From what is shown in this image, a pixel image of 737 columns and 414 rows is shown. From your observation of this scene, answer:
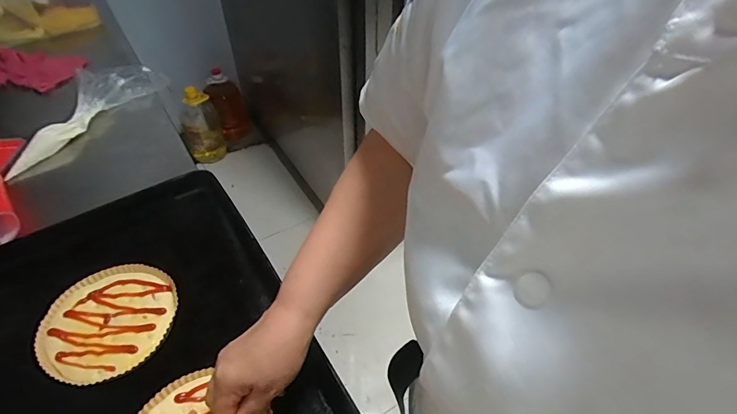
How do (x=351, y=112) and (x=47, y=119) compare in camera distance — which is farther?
(x=351, y=112)

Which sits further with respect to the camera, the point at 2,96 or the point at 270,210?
the point at 270,210

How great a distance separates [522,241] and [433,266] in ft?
0.187

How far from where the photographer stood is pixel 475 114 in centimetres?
18.6

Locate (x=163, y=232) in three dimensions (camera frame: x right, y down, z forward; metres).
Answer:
(-0.292, 0.036, 0.604)

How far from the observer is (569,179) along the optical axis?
0.481ft

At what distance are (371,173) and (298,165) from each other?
5.871 ft

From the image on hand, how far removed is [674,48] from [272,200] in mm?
1865

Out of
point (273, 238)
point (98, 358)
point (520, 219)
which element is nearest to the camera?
point (520, 219)

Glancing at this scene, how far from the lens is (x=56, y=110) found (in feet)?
2.987

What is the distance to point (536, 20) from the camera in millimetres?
168

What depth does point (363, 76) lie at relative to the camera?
3.525ft

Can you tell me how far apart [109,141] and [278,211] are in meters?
1.110

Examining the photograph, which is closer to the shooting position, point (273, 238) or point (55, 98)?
point (55, 98)

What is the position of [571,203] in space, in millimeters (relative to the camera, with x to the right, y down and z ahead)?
(70, -1, 144)

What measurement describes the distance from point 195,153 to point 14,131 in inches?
47.00

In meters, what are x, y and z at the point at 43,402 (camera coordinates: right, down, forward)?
(-0.363, 0.218, 0.472)

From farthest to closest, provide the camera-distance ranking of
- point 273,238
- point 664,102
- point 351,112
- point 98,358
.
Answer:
point 273,238
point 351,112
point 98,358
point 664,102

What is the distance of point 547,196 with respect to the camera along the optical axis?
0.150 meters

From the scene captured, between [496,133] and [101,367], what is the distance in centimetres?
49.5

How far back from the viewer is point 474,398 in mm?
177

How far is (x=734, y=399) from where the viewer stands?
11.7 cm

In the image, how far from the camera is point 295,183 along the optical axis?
2.020 meters
